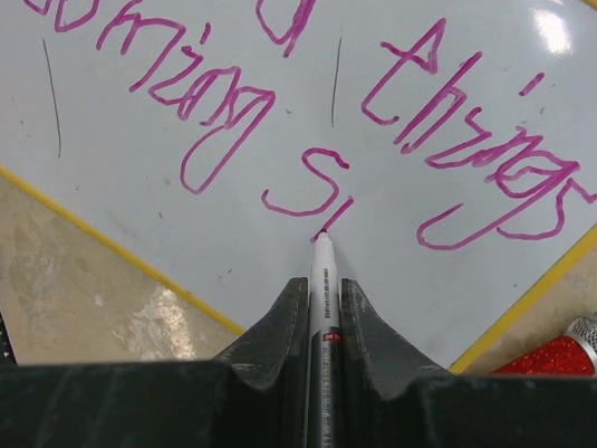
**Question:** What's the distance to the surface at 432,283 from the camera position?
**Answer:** ~19.2 centimeters.

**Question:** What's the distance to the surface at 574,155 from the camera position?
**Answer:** ~15.9 centimeters.

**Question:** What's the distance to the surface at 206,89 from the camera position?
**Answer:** ~19.4 centimeters.

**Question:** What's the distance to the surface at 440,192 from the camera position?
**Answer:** ~17.9 centimeters.

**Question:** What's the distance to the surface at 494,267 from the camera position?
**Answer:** ~18.1 centimeters.

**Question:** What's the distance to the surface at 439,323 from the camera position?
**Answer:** ~19.6 centimeters.

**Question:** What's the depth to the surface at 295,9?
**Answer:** ~17.3 centimeters.

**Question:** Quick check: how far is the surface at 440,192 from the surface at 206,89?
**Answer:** ~10.9 centimeters.

